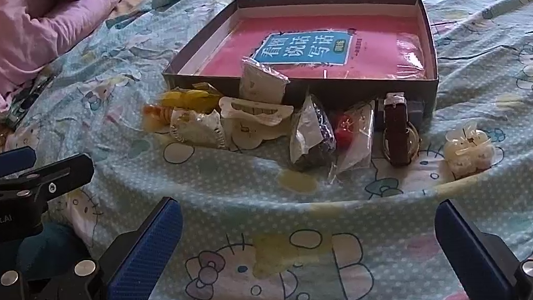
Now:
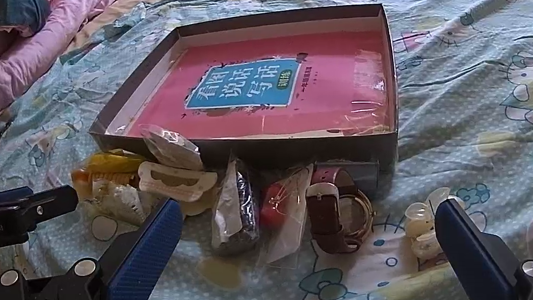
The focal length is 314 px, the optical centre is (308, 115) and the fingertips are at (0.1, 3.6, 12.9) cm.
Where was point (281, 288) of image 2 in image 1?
[350, 191]
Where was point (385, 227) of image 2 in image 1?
[427, 153]
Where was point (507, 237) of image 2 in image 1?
[520, 160]
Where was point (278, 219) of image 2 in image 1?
[349, 137]
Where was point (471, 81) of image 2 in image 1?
[490, 59]
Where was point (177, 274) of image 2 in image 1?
[256, 184]
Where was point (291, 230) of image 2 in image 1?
[361, 143]
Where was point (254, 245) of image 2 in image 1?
[326, 160]
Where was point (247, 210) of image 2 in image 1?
[326, 127]
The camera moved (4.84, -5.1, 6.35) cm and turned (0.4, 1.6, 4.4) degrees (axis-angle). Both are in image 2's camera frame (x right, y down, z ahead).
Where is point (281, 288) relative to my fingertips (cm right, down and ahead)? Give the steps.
In image 1: (350, 191)
Lens distortion: too large to triangulate
Depth ≈ 17.7 cm
Right of the camera ≈ -1.7 cm
Down from the camera ≈ 11.0 cm
From the fingertips = (right, down, depth) − fingertips = (-1.7, 11.0, 17.7) − (0.1, 3.6, 12.9) = (-1.8, 7.4, 4.8) cm
Between the fingers? no
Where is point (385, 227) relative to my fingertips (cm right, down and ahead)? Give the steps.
In image 1: (427, 153)
Lens distortion: too large to triangulate
Depth ≈ 20.0 cm
Right of the camera ≈ 5.3 cm
Down from the camera ≈ 7.7 cm
From the fingertips = (right, down, depth) − fingertips = (5.3, 7.7, 20.0) − (0.1, 3.6, 12.9) = (5.2, 4.1, 7.1) cm
Between the fingers? no
